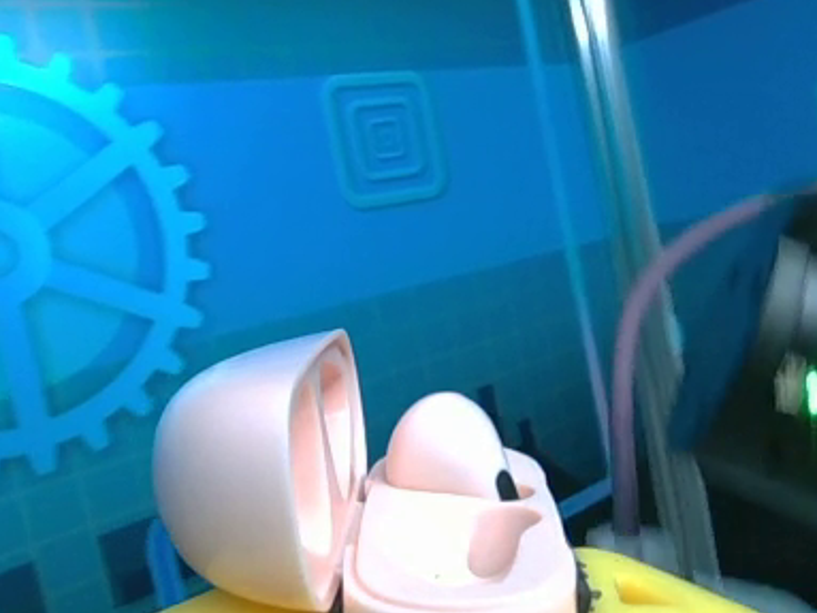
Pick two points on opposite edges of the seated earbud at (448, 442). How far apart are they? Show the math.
Physical size: about 1.2 cm
Edges: (394, 436), (502, 449)
Size in the image = sqrt((502 - 394)^2 + (449 - 436)^2) = 109 px
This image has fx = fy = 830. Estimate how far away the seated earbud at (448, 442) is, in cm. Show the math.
Distance from the camera = focal length * physical size / size in the image = 830 * 1.2 / 109 = 9.1 cm
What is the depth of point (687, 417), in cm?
18.8
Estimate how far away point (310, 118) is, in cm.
68.4
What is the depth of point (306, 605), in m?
0.073
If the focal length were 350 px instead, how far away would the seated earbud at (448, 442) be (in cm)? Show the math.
Distance from the camera = focal length * physical size / size in the image = 350 * 1.2 / 109 = 3.9 cm
